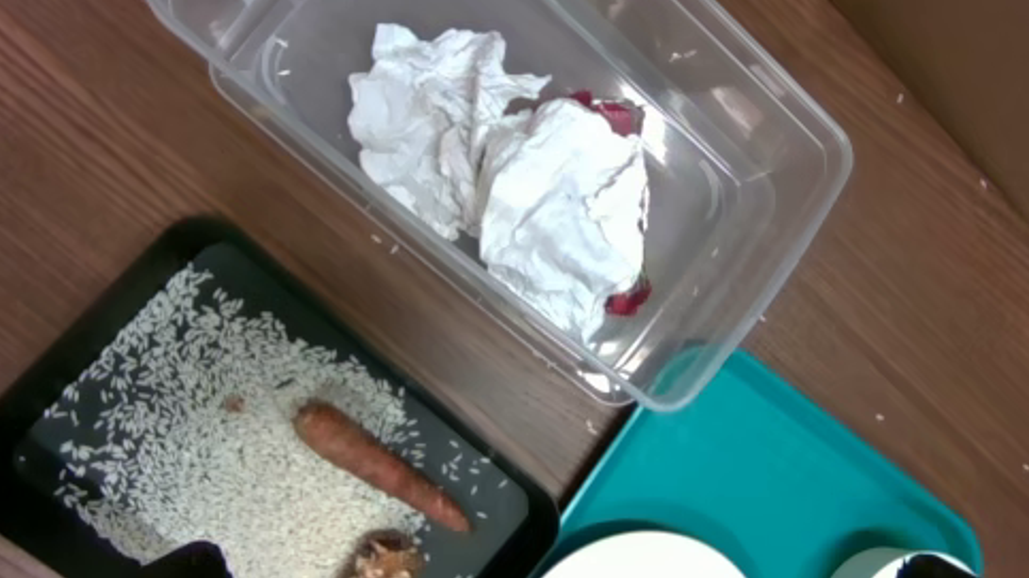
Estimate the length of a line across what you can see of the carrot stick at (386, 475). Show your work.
Real size ≈ 11.7 cm
Opposite edges: (299, 410), (459, 530)
Size in the image = √((459 − 299)² + (530 − 410)²) = 200 px
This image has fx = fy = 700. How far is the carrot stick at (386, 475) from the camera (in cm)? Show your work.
Depth = focal length × real size ÷ size in the image = 700 × 11.7 ÷ 200 = 40.9 cm
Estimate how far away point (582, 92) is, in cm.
40.9
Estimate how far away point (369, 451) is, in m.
0.39
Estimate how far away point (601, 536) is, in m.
0.45
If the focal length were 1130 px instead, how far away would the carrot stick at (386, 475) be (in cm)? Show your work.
Depth = focal length × real size ÷ size in the image = 1130 × 11.7 ÷ 200 = 66.1 cm
